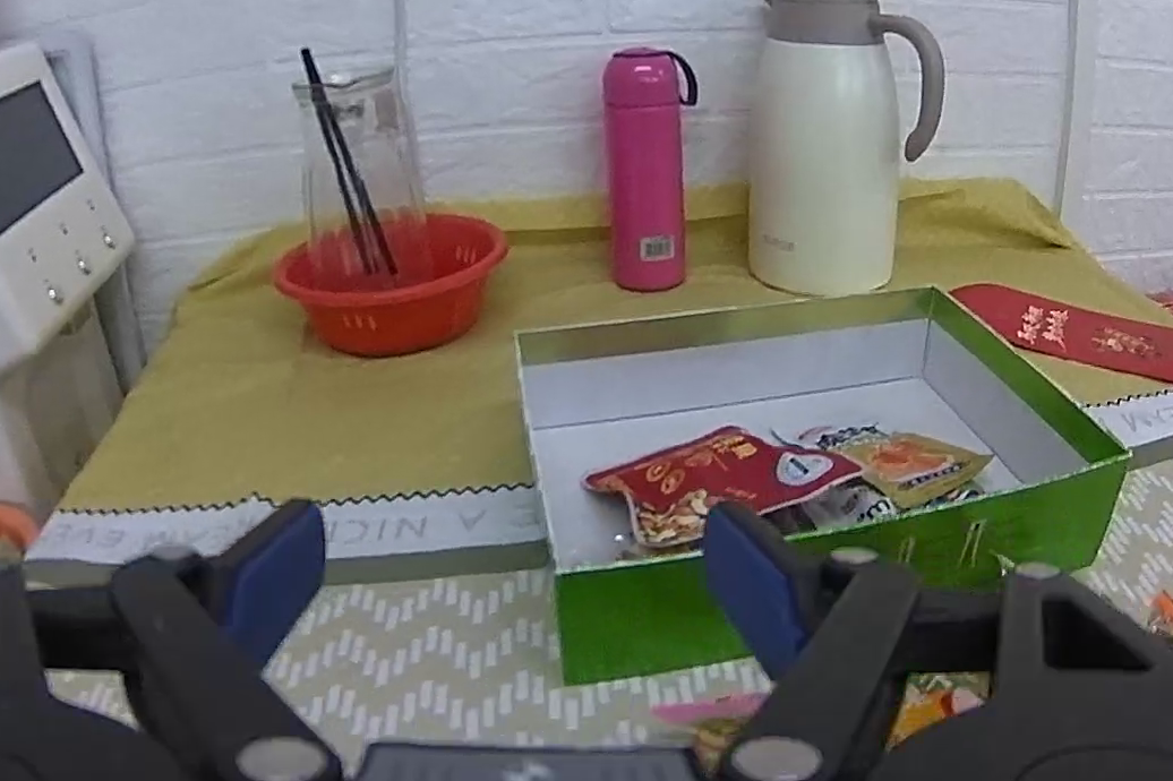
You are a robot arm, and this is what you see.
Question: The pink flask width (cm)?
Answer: 6.2 cm

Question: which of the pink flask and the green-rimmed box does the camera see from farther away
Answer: the pink flask

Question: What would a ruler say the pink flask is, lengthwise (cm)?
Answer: 20.5 cm

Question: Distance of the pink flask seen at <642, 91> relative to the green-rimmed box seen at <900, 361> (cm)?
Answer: 29.4 cm

